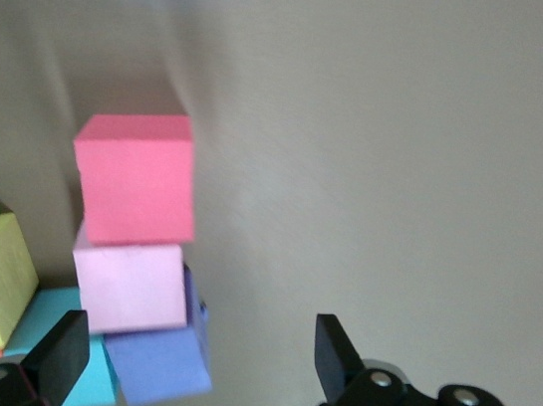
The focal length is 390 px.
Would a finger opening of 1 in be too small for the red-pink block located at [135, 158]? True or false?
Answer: true
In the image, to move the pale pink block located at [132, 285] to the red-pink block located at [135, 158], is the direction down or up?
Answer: up
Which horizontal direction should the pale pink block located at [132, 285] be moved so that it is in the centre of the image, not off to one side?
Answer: right
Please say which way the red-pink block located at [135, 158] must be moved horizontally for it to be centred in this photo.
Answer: right
